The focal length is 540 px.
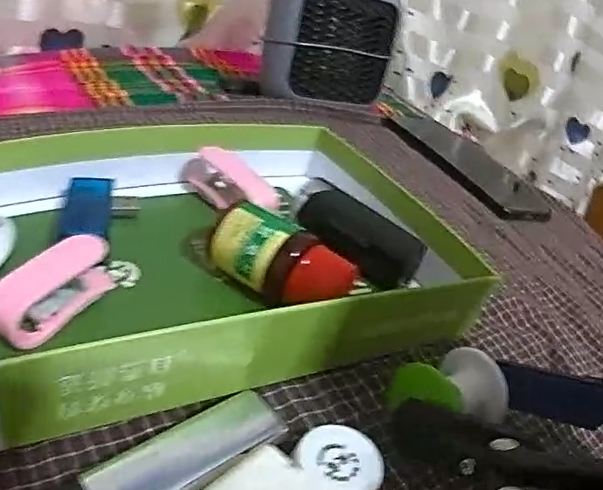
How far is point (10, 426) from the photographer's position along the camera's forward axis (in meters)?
0.124

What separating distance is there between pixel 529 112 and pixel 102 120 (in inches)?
25.89

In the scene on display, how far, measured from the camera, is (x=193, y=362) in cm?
15.1

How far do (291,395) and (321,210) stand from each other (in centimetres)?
9.8

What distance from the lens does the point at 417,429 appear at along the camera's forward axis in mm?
161

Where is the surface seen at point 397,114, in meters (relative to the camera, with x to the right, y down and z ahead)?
(0.099, -0.136, 0.538)

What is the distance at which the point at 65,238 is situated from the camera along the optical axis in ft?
0.648

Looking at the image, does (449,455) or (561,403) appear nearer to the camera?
(449,455)

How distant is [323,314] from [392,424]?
0.044m

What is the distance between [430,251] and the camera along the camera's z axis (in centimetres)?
25.8

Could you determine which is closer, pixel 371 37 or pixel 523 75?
pixel 371 37

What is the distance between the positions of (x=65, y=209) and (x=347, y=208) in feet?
0.408

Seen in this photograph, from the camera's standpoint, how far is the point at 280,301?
20.4 cm

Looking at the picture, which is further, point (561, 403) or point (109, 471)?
point (561, 403)

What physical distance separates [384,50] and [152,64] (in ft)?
0.692

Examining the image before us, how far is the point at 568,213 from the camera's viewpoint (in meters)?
0.448

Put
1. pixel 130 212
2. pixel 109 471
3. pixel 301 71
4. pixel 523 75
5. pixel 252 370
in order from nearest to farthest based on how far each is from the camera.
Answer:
pixel 109 471, pixel 252 370, pixel 130 212, pixel 301 71, pixel 523 75

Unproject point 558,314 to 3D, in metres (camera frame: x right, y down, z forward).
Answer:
(0.156, 0.033, 0.298)

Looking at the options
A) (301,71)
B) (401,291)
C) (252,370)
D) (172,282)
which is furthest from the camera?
(301,71)

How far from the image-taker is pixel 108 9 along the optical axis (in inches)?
19.10

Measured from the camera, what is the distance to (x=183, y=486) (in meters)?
0.132

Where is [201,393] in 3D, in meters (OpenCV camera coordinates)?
(-0.031, 0.046, 0.161)

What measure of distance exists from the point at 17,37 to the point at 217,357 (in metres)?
0.454
